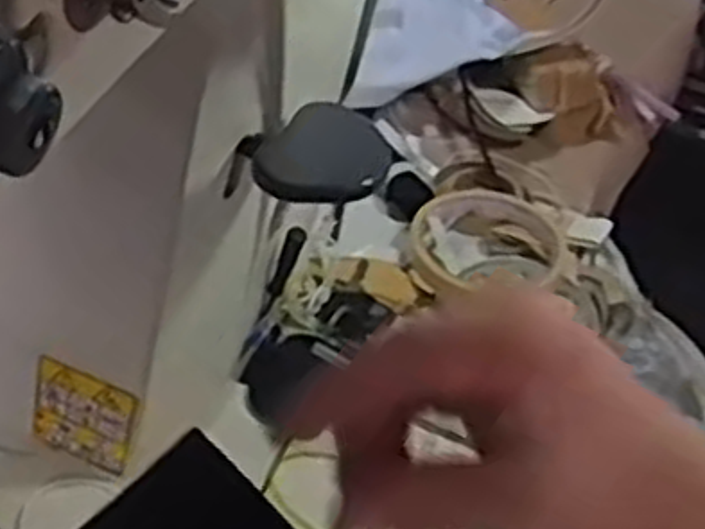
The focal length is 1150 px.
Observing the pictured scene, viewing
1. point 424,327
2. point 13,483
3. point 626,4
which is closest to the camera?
point 424,327

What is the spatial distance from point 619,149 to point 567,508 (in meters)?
0.520

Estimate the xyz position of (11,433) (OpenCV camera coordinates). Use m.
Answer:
(-0.163, 0.081, 0.549)

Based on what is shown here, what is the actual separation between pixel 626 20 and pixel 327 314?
0.454 meters

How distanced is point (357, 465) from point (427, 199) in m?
0.392

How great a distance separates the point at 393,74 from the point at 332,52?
76 mm

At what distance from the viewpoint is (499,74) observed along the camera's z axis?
0.810m

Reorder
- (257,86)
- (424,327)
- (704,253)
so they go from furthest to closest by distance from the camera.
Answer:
(704,253), (257,86), (424,327)

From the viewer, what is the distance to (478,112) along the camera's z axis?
764 millimetres

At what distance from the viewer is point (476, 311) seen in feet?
1.065

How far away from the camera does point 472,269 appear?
67.6 cm

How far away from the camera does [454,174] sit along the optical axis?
0.739 metres

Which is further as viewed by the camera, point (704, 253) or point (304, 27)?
point (704, 253)

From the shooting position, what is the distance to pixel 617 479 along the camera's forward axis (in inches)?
13.30

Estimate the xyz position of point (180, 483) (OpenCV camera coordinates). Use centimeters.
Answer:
(-5.4, 6.7, 36.2)

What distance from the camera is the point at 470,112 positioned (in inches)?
30.24

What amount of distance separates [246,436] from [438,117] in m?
0.312

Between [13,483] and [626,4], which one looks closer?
[13,483]

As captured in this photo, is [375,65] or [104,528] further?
[375,65]

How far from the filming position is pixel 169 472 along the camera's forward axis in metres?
0.365

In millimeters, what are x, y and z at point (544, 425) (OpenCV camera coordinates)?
(52, 43, 328)

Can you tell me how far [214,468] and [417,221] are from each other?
339 millimetres

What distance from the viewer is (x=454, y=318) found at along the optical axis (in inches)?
12.69
